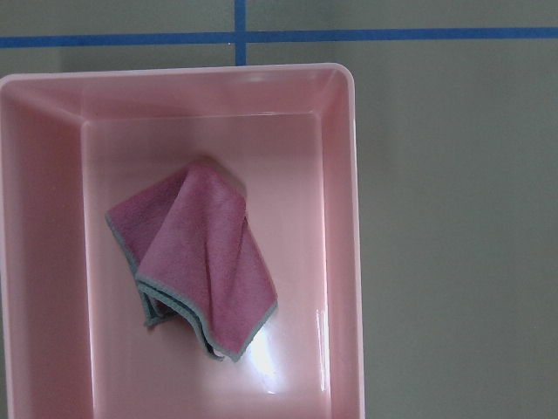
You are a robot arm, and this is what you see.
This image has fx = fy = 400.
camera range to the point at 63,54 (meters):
0.373
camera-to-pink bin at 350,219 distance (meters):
0.286
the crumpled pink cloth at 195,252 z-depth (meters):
0.327
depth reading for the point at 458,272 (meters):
0.380
